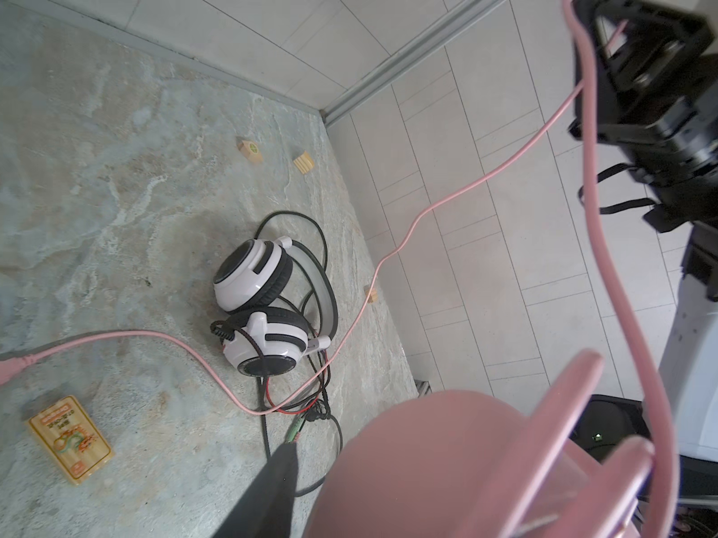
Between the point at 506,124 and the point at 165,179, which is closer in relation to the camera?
the point at 165,179

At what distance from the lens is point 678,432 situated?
301mm

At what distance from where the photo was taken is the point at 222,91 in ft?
1.650

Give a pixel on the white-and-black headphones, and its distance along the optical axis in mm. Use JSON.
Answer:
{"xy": [262, 279], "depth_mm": 338}

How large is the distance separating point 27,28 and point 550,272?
0.858 m

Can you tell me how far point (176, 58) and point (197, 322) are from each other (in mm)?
361

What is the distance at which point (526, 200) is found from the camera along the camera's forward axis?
2.163 ft

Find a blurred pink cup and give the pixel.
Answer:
(435, 465)

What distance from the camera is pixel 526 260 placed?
26.79 inches

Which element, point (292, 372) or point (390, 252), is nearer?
point (292, 372)

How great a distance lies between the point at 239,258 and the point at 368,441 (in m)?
0.305

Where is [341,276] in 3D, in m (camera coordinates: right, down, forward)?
(-0.037, 0.017, 0.635)

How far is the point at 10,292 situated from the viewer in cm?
24.0

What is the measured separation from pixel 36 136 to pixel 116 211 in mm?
80

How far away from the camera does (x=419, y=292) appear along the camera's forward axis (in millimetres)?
811

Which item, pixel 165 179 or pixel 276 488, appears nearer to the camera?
pixel 276 488

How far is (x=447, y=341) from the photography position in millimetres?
804

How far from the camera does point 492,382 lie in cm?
77.2

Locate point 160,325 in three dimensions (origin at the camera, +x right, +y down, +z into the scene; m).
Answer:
(-0.212, 0.057, 0.323)
